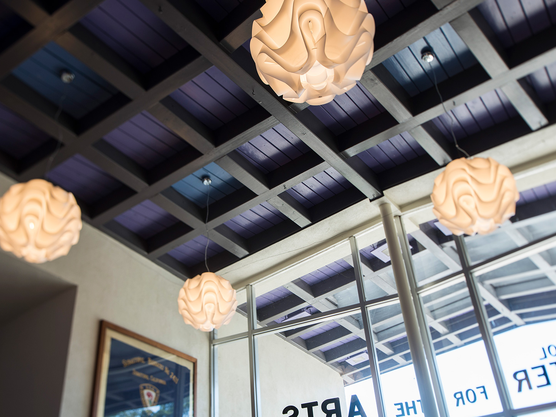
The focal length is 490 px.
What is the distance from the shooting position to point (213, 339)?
7112 mm

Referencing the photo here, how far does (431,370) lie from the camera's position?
5.19 meters

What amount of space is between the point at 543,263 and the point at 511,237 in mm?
420

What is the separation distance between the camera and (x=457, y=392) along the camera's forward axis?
4.97 meters

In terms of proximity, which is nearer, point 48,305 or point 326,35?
point 326,35

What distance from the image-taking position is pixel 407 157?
551 cm

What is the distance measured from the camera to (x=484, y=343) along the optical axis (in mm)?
4910

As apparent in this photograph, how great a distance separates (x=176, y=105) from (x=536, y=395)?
14.4 ft

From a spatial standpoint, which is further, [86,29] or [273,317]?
[273,317]

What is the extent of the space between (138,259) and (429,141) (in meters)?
3.92

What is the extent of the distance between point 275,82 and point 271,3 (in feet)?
1.31

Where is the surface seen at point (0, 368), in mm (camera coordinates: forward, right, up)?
(5779, -3172, -1828)

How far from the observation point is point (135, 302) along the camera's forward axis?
619cm

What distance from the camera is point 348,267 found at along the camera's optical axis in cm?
624

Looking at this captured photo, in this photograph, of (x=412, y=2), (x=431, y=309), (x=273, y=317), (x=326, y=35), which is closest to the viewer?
(x=326, y=35)

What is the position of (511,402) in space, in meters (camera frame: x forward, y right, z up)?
(4.61, 2.28, -1.89)

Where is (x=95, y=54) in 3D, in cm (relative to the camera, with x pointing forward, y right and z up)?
(407, -148, 126)

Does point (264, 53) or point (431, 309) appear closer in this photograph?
point (264, 53)

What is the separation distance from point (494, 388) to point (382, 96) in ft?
10.1

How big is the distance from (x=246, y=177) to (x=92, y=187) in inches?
70.5

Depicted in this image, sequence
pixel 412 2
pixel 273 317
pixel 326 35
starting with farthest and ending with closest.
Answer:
1. pixel 273 317
2. pixel 412 2
3. pixel 326 35

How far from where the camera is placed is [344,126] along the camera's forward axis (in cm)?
514

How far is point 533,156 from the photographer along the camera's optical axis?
5.15m
